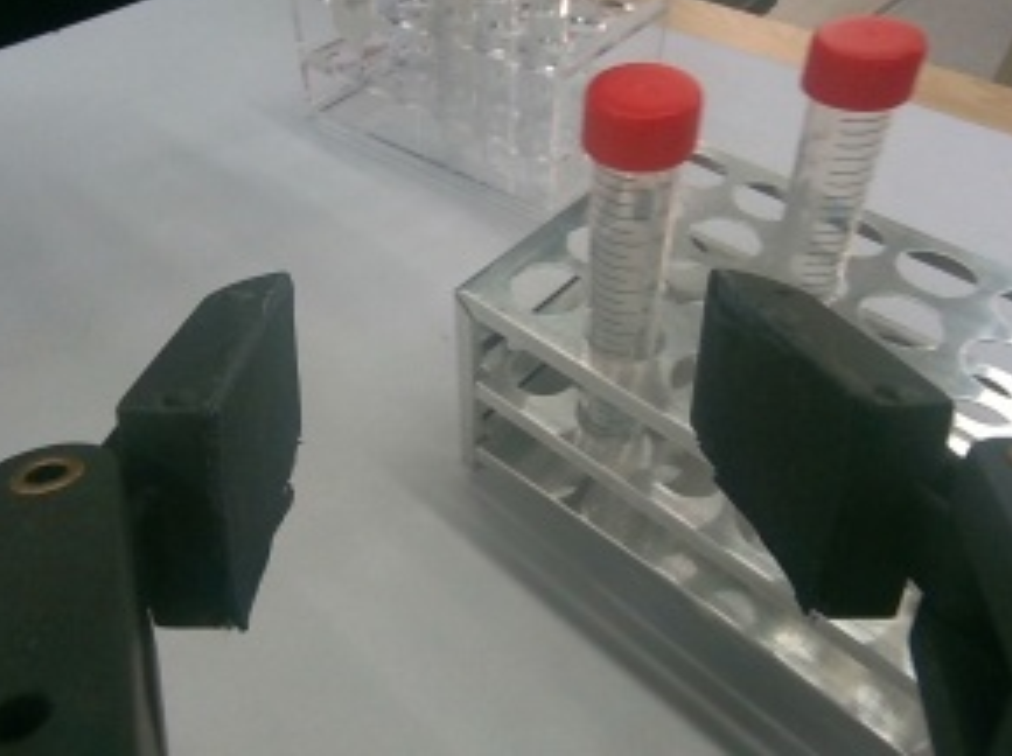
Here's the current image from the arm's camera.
Q1. Check whether the red screw cap near (x=642, y=99) measures more than 9 mm from side to side. Reply YES or NO.
A1. YES

Q2. Looking at this photo, what's the depth of the red screw cap near (x=642, y=99)? (in mm) Leave out the unit.
A2. 134

